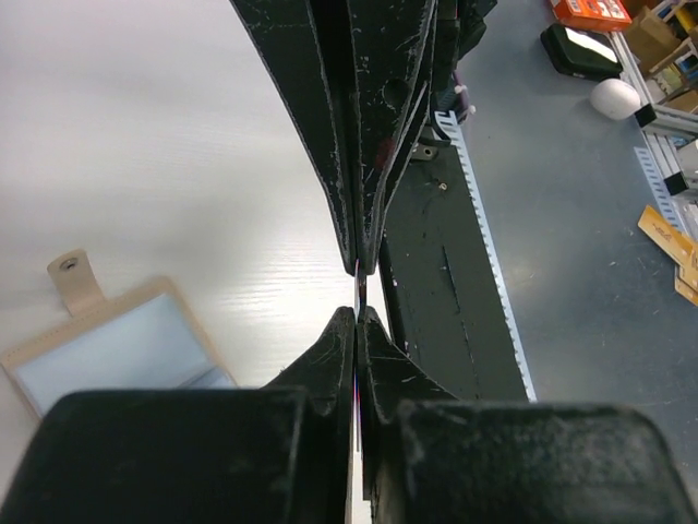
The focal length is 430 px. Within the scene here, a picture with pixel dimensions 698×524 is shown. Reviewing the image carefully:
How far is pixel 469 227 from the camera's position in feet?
1.44

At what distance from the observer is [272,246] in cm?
34.2

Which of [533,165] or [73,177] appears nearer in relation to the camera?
[73,177]

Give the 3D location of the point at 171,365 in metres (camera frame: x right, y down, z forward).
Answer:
(-0.120, 0.067, 0.279)

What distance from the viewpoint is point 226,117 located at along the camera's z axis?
0.37 meters

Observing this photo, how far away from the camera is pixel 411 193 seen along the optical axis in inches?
16.60

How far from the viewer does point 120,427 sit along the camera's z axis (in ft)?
0.11

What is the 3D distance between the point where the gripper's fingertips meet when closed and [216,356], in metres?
0.18

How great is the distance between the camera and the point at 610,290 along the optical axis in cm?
50.0

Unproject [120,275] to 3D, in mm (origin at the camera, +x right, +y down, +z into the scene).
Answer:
(-158, 9, 286)

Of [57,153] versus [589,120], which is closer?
[57,153]

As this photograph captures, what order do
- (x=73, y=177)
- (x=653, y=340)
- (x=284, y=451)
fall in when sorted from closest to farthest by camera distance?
(x=284, y=451), (x=73, y=177), (x=653, y=340)

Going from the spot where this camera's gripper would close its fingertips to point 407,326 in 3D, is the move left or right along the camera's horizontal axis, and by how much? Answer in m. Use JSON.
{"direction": "right", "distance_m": 0.044}

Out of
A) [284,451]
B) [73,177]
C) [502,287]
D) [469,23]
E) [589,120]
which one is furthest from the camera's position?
[589,120]

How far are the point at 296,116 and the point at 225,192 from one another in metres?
0.22

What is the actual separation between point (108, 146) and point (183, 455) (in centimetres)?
34.6

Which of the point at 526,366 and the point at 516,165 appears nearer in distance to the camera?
the point at 526,366

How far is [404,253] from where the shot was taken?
392 millimetres

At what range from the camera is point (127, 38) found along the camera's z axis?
1.162 feet

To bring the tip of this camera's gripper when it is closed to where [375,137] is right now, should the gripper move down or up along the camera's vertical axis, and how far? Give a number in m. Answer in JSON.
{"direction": "up", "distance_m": 0.059}

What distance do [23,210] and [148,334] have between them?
0.378ft

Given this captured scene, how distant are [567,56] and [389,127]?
0.63m

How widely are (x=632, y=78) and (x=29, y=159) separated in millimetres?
838

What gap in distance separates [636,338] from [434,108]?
13.90 inches

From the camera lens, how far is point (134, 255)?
11.61 inches

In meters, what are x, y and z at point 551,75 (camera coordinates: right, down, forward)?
(0.293, -0.279, 0.630)

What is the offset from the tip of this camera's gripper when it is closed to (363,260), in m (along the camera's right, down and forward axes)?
(0.003, -0.020, 0.022)
